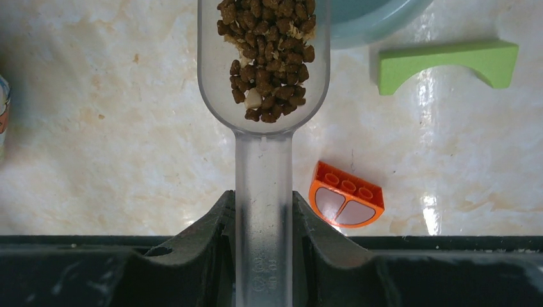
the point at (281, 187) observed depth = 114 millimeters
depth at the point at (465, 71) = 192 millimeters
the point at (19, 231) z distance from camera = 471 millimeters
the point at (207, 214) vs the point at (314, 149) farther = the point at (314, 149)
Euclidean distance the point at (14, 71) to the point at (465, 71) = 427 millimeters
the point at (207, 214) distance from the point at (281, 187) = 31 millimeters
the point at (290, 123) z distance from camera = 114 millimeters
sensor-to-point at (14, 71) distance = 295 millimeters
